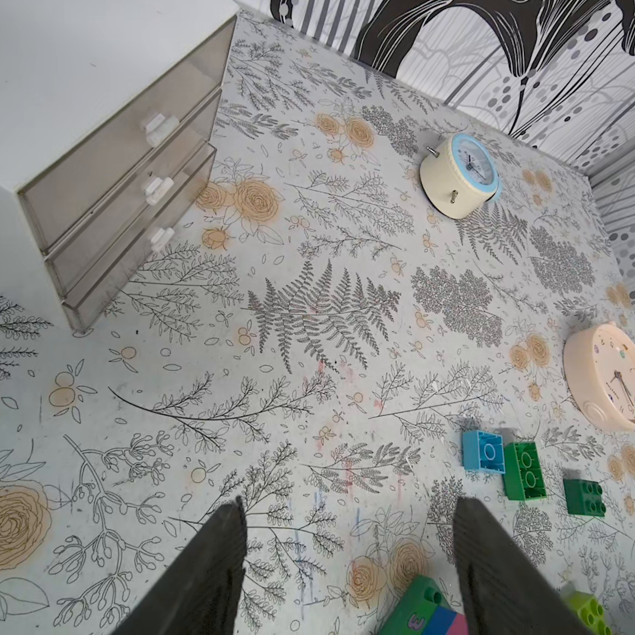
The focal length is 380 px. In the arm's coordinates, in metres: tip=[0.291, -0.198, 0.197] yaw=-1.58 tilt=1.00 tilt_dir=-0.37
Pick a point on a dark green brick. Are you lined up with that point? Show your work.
Dark green brick: at (583, 495)
Going straight down, the gripper lands at: (205, 502)
Error right in the image: about 0.372 m
Error up in the image: about 0.000 m
Image right, in the arm's axes = (cos(yaw), sin(yaw)) = (cos(-1.58), sin(-1.58)) = (-0.009, -1.000)
Image up, in the arm's axes = (-sin(yaw), cos(yaw)) = (1.000, -0.009)
Move = error right * image right + error up * image up = 0.372 * (-0.009, -1.000) + 0.000 * (1.000, -0.009) = (-0.003, -0.372) m
Target = tip + move = (0.291, -0.198) + (-0.003, -0.372) = (0.288, -0.570) m
Length of the move = sqrt((-0.003)^2 + (-0.372)^2) = 0.372 m
Lined up (within 0.02 m)? 0.372 >= 0.02, so no
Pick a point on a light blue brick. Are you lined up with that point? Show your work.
Light blue brick: at (482, 451)
Going straight down, the gripper lands at: (205, 502)
Error right in the image: about 0.233 m
Error up in the image: about 0.035 m
Image right, in the arm's axes = (cos(yaw), sin(yaw)) = (cos(-1.58), sin(-1.58)) = (-0.009, -1.000)
Image up, in the arm's axes = (-sin(yaw), cos(yaw)) = (1.000, -0.009)
Move = error right * image right + error up * image up = 0.233 * (-0.009, -1.000) + 0.035 * (1.000, -0.009) = (0.033, -0.233) m
Target = tip + move = (0.291, -0.198) + (0.033, -0.233) = (0.324, -0.431) m
Length of the move = sqrt(0.033^2 + (-0.233)^2) = 0.235 m
Lined up (within 0.02 m)? 0.235 >= 0.02, so no
